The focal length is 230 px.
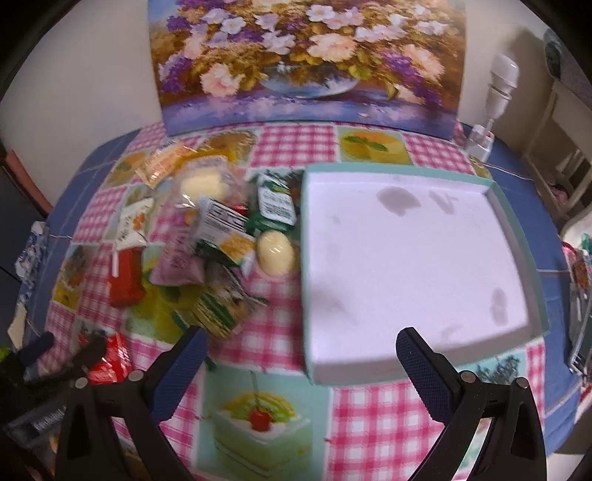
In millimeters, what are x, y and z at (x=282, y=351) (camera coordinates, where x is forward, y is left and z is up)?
(187, 15, -79)

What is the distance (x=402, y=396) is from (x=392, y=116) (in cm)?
41.3

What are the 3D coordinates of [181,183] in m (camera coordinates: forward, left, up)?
(0.211, 0.128, 0.083)

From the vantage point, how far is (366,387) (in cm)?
16.6

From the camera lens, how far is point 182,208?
0.221 m

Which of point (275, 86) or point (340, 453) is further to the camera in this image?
point (275, 86)

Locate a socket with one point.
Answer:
[496,93]

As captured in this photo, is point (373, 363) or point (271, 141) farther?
point (271, 141)

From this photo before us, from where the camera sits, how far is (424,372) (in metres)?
0.072

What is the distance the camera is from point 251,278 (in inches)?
8.64

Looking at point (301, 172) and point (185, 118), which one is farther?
point (185, 118)

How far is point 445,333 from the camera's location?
17.8 cm

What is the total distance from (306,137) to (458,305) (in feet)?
1.044

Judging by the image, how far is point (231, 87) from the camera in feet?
1.008

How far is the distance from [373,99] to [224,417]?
0.478 meters

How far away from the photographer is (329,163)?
24.8 cm

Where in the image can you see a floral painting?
(307,63)

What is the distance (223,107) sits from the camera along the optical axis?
0.337 metres
